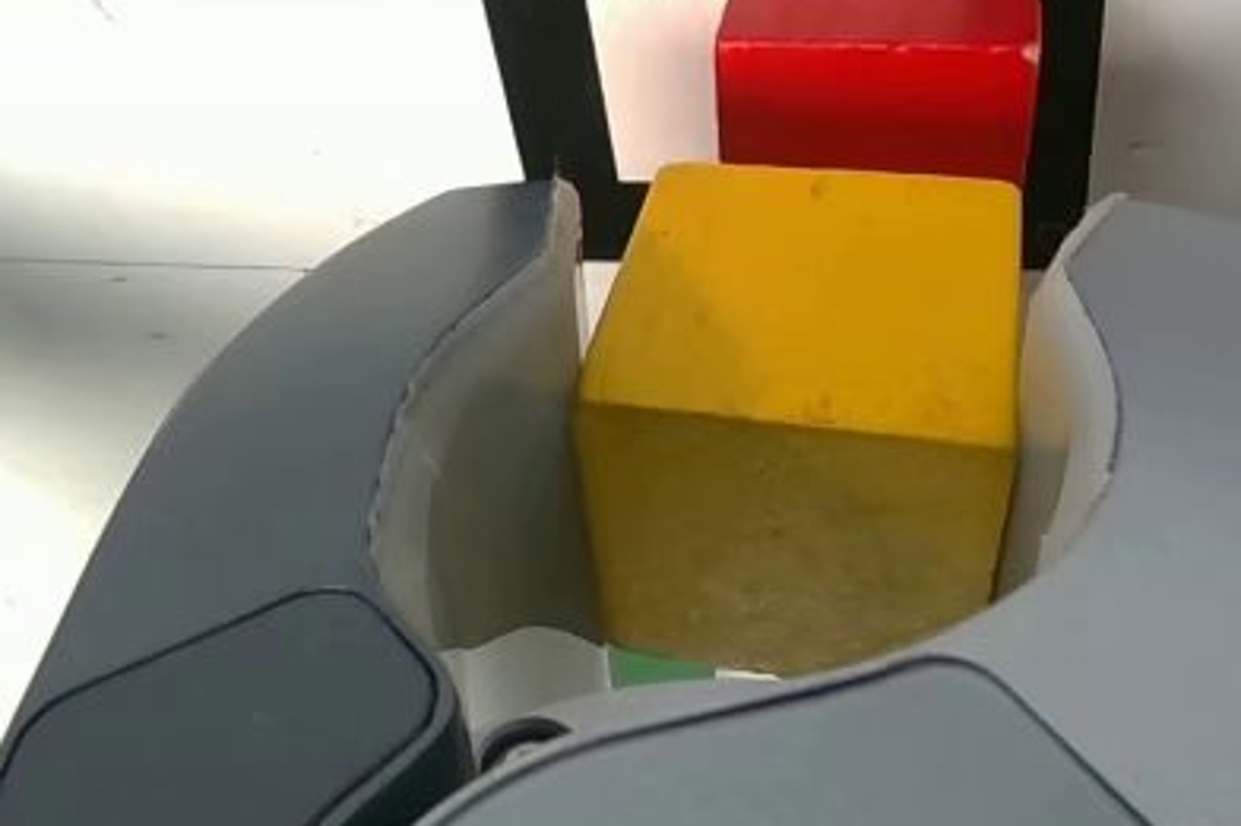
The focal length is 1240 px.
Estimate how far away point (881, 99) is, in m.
0.157
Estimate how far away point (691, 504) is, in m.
0.120
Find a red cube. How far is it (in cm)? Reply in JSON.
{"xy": [881, 36], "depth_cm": 15.5}
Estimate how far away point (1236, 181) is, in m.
0.193
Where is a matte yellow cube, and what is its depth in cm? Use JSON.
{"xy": [796, 394], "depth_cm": 11.3}
